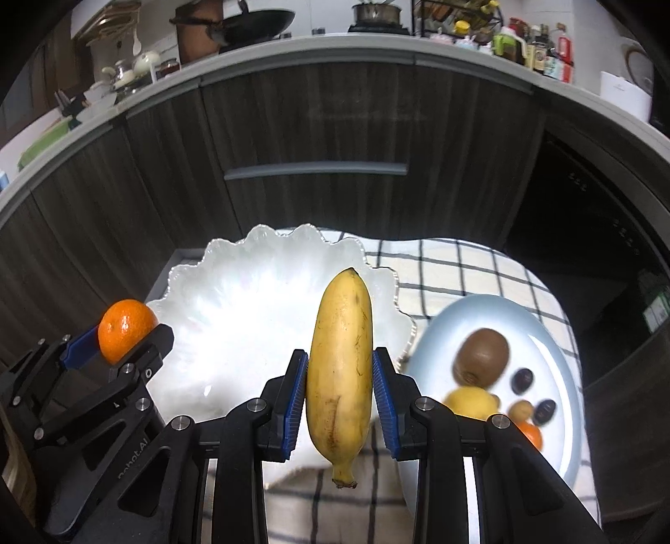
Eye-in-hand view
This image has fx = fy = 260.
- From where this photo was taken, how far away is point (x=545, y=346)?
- approximately 24.2 cm
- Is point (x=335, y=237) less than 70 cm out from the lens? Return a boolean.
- true
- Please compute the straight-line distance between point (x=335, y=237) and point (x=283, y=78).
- approximately 50.7 cm
